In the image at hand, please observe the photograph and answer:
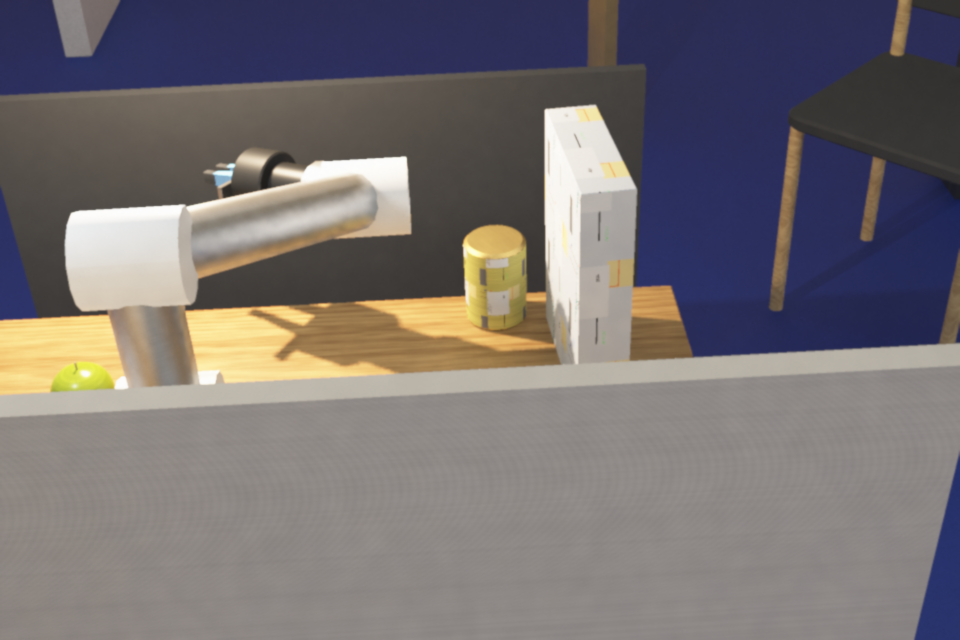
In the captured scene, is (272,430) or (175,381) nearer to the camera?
(272,430)

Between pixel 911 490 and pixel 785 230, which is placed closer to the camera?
pixel 911 490

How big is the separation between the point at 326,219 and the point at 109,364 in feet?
1.283

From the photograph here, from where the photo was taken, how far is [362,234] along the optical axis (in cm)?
141.5

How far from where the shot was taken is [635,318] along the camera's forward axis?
5.119ft

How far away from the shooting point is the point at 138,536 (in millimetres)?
743

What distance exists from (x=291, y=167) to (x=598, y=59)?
209.1 cm

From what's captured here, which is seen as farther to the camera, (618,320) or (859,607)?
(618,320)

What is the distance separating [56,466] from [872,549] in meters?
0.485

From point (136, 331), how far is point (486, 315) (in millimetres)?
523

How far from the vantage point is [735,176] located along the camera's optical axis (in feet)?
10.606

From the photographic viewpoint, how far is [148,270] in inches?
41.83

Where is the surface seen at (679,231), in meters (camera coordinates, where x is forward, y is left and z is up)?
(3.022, -0.474, 0.210)

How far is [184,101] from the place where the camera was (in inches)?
70.35

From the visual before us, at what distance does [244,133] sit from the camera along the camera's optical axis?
181.9 cm

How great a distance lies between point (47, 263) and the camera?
192.8cm

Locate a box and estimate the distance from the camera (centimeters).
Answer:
(588, 238), 128.0 centimeters

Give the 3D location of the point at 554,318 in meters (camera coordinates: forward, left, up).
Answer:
(1.501, -0.088, 0.002)
